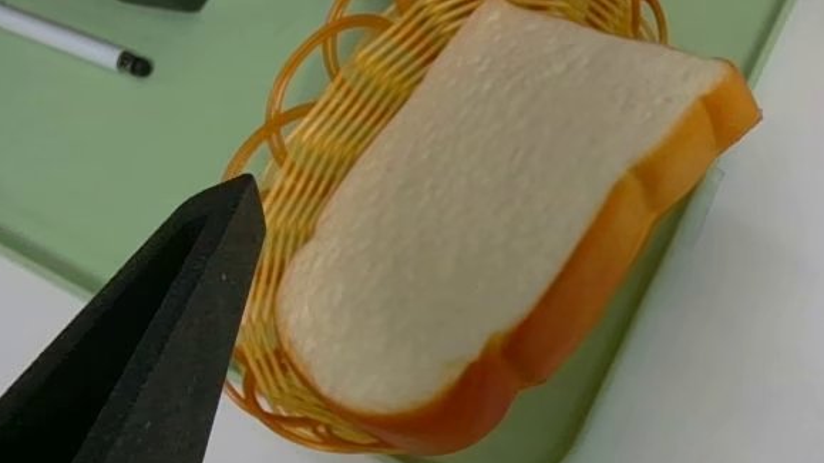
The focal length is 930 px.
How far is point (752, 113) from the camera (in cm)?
24.3
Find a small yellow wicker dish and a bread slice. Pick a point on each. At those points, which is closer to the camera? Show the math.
Small yellow wicker dish: at (312, 140), depth ≈ 29.8 cm
Bread slice: at (564, 126), depth ≈ 25.3 cm
Compare the depths: 25.3 < 29.8
Closer to the camera: bread slice
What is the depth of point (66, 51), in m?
0.363
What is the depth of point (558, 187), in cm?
24.2
